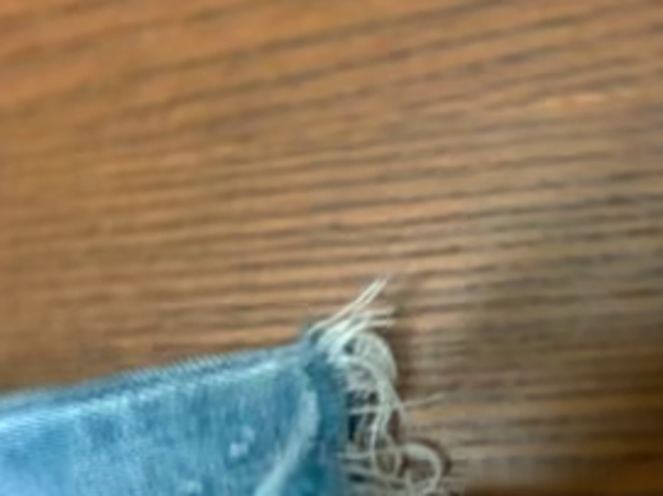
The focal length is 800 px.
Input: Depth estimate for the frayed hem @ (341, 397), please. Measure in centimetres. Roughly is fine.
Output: 12 cm.
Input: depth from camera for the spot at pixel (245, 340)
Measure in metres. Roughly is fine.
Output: 0.13 m.
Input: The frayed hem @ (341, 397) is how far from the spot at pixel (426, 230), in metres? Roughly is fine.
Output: 0.03 m.
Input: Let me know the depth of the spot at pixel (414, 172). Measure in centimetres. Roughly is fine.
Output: 12 cm.
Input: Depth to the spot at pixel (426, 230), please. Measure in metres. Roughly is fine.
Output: 0.12 m.
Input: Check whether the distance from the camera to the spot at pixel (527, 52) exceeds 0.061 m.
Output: Yes.
